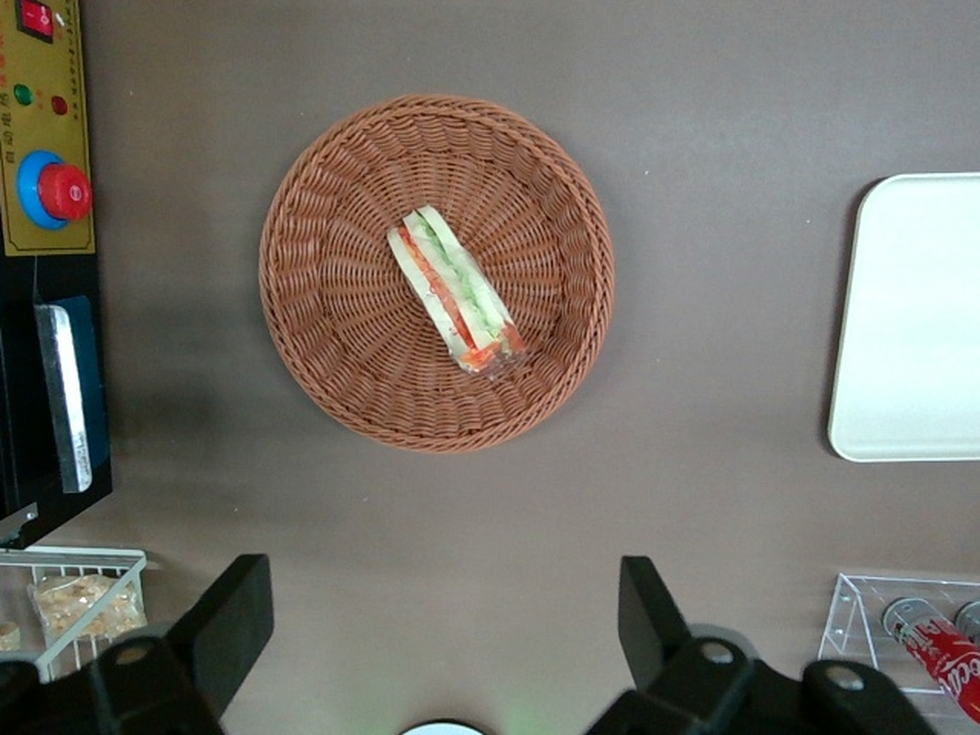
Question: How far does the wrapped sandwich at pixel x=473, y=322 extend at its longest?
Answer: 6.1 inches

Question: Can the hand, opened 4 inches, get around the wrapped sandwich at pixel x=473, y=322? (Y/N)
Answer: Y

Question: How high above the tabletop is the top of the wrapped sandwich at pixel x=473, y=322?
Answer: 5.0 inches

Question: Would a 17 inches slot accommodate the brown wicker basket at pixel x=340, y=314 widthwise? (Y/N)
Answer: Y

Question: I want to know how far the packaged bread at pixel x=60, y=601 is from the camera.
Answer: 23.3 inches

